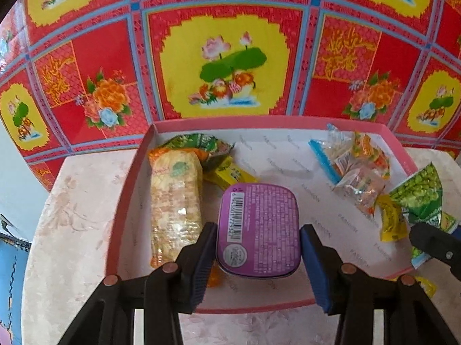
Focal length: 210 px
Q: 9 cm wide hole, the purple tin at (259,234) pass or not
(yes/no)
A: Yes.
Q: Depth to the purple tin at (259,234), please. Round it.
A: 0.11 m.
